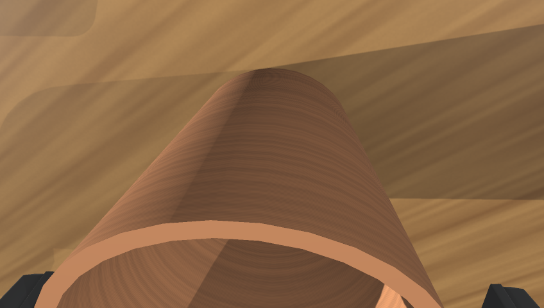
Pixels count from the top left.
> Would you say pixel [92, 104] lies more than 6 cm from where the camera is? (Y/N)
Y
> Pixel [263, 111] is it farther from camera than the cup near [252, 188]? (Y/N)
Y
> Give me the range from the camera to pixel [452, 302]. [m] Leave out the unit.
0.169
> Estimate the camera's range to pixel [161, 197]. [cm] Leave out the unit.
5.7
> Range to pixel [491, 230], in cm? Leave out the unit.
14.6
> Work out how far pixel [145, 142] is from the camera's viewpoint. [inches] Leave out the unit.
5.4
